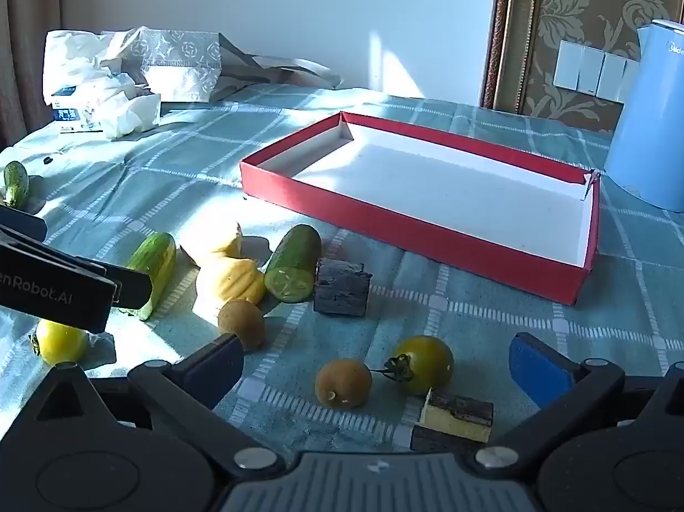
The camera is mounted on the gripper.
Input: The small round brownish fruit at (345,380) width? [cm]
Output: Close to 2.9 centimeters.
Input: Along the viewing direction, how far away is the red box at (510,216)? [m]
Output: Roughly 0.380 meters from the viewpoint.
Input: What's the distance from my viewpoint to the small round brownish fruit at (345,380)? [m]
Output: About 0.201 meters.
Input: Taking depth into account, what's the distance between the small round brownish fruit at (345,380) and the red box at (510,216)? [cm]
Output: My estimate is 24.8 centimeters.
